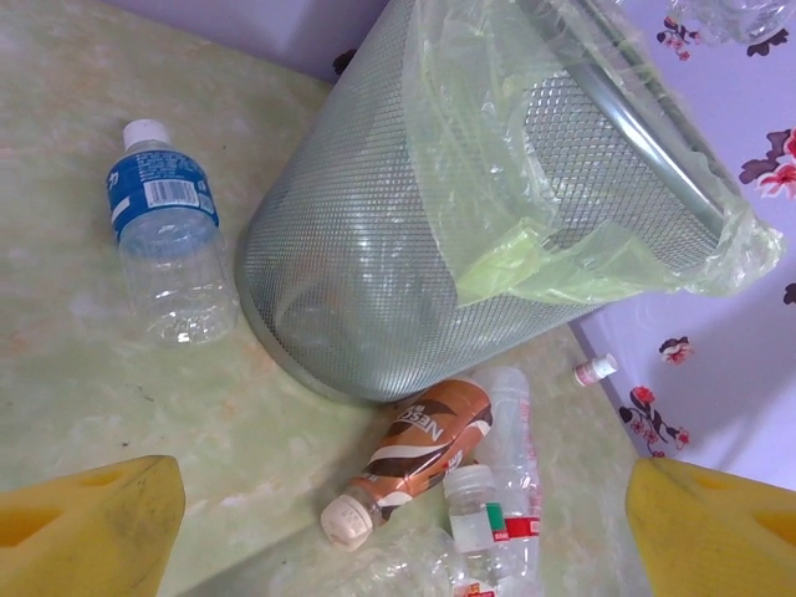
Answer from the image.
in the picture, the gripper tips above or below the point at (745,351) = below
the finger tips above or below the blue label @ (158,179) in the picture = below
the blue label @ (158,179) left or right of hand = left
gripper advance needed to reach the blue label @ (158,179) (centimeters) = 22.9
